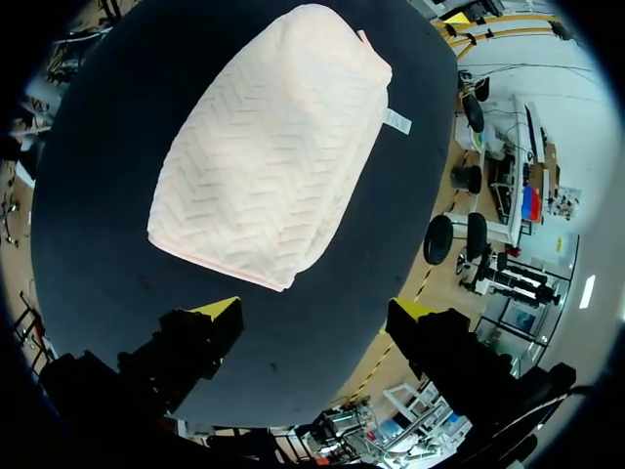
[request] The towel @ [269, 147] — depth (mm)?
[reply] about 189 mm
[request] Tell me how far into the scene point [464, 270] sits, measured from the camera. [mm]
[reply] about 1968 mm
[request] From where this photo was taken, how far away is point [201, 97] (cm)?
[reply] about 16.1 cm
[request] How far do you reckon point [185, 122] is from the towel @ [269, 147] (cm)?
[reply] about 10.2 cm
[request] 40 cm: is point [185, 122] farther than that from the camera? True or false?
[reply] false
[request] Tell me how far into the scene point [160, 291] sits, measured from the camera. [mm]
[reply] about 190 mm
